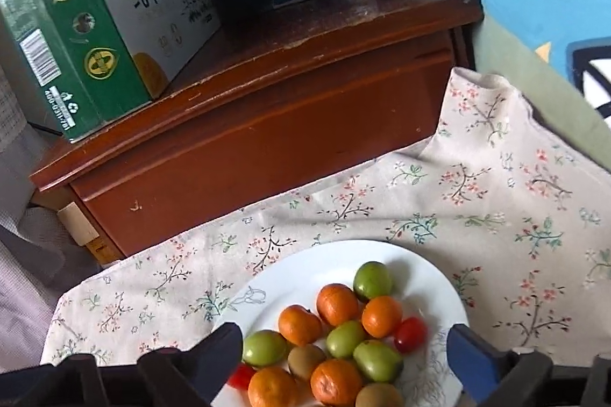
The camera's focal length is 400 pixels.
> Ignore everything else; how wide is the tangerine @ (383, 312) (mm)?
30mm
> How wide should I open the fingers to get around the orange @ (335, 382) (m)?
0.034m
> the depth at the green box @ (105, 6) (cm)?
25.5cm
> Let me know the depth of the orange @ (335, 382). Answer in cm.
24.1cm
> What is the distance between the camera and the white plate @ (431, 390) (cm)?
23.8cm
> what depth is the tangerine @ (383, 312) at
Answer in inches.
10.7in
